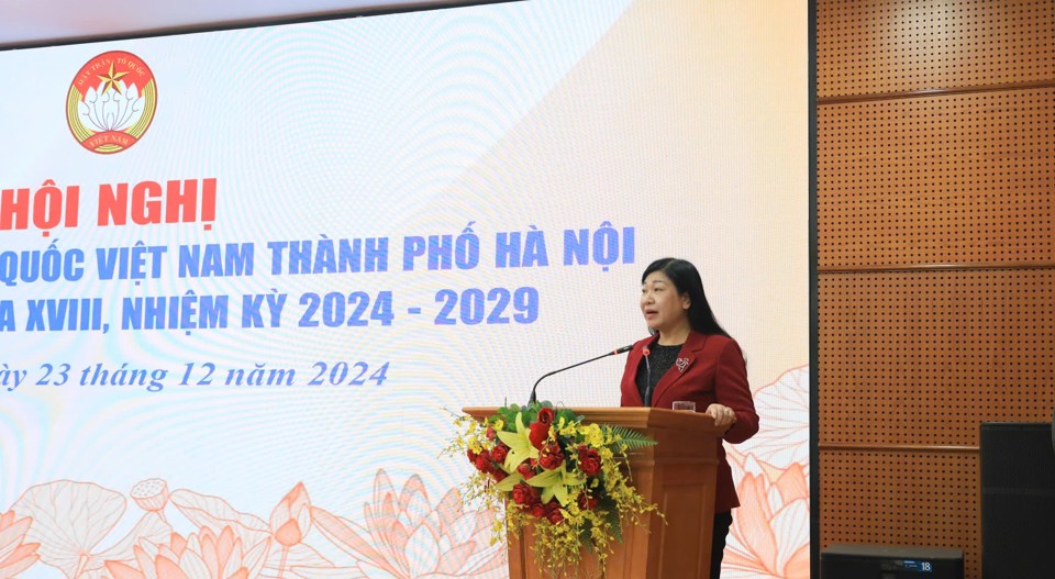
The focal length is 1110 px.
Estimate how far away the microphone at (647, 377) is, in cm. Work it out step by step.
Edges: (647, 350), (647, 406)
Actual size across the line of sight ≈ 17.9 cm
Apparent size = 406 − 350 = 56 px
Distance = focal length × actual size ÷ apparent size = 1110 × 17.9 ÷ 56 = 354.8 cm
